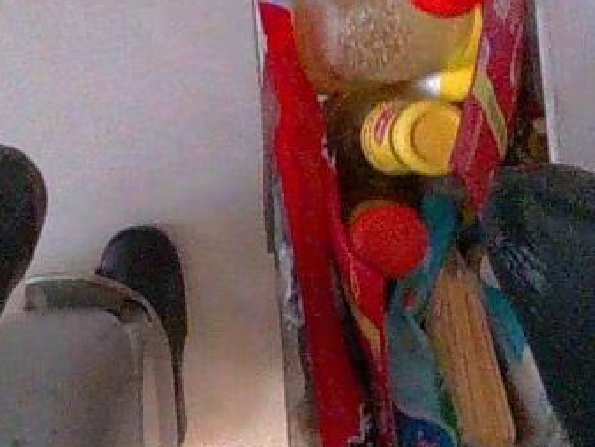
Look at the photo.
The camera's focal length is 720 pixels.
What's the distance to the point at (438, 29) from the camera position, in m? 0.309
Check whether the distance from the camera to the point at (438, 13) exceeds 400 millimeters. no
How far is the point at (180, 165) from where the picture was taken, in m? 0.621
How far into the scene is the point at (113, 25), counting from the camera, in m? 0.604
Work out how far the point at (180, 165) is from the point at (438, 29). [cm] 35.3
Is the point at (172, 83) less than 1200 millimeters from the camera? yes
